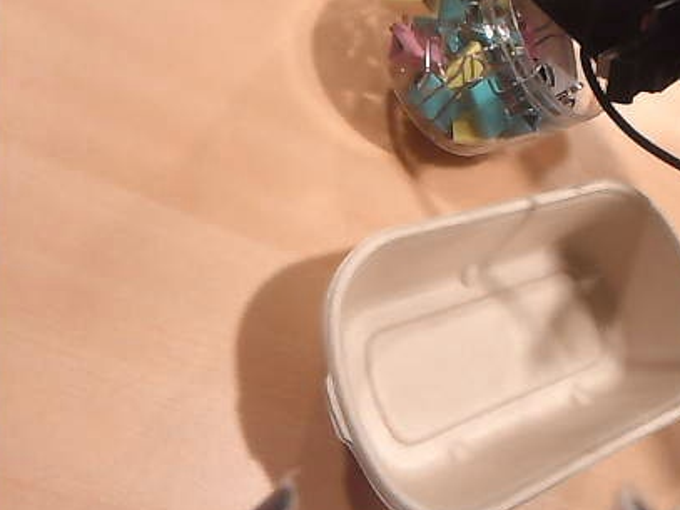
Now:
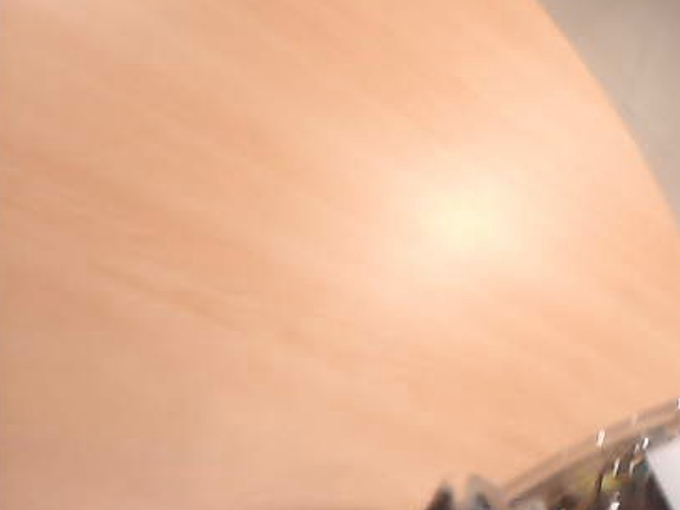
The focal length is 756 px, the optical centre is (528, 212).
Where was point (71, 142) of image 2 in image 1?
out of view
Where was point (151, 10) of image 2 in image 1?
out of view
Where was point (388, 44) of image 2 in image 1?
out of view
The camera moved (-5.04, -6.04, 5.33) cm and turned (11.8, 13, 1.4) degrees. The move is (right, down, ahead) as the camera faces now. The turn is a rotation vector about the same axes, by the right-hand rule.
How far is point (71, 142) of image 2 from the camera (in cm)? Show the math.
Same point in image 1: out of view, so can't triangulate
Depth ≈ 29.7 cm
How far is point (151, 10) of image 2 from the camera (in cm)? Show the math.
Same point in image 1: out of view, so can't triangulate
Depth ≈ 35.5 cm
